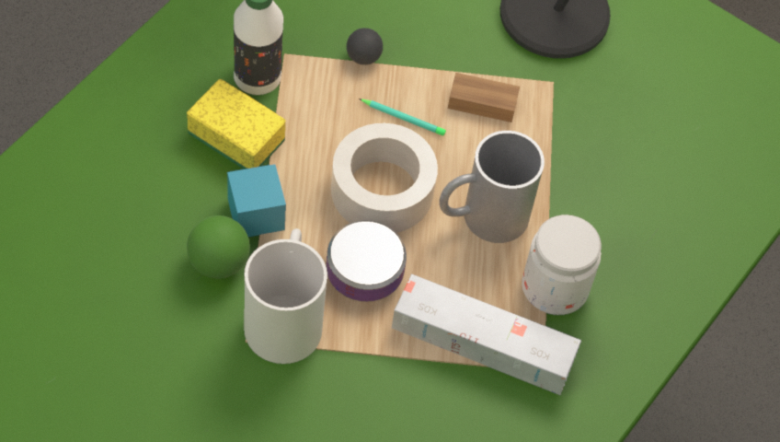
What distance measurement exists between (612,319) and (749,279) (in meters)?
0.940

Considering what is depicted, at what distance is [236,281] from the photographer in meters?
1.905

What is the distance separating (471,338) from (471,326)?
0.014 m

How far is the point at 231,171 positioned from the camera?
1.912 meters

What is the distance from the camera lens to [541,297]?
1.885 m

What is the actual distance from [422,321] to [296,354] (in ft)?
0.444

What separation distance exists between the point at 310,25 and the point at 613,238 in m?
0.442

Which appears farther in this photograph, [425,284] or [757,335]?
[757,335]

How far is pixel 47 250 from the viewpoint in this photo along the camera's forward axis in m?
1.909

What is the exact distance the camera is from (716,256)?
1967 millimetres

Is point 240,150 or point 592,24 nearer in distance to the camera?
point 240,150

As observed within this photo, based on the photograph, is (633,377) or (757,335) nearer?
(633,377)

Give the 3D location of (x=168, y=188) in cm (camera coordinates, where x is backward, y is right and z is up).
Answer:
(-196.1, -24.4, 3.6)

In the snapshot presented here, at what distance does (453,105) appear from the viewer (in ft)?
6.675

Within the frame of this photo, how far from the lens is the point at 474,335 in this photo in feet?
6.046

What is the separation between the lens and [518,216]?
1912mm

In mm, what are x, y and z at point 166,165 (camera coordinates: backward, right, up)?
(-1977, -248, 62)
